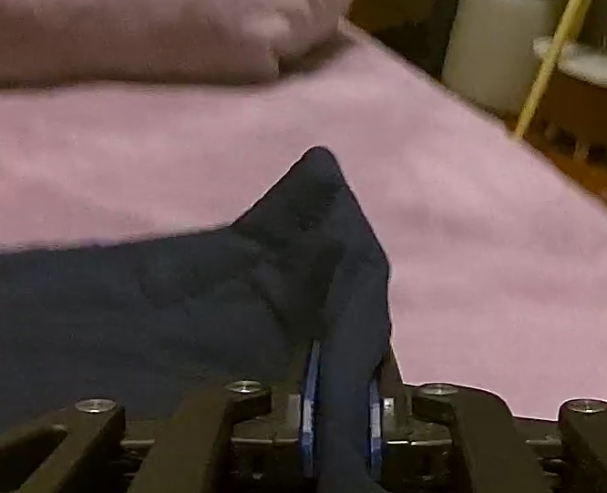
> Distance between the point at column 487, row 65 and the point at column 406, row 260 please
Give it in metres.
distance from the point at column 487, row 65 to the point at column 406, row 260 is roughly 1.871 m
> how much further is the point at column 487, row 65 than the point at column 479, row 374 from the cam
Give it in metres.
The depth of the point at column 487, row 65 exceeds that of the point at column 479, row 374 by 1.763 m.
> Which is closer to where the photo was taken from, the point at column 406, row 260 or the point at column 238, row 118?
Of the point at column 406, row 260 and the point at column 238, row 118, the one in front from the camera's view is the point at column 406, row 260.
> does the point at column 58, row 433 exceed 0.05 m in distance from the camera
yes
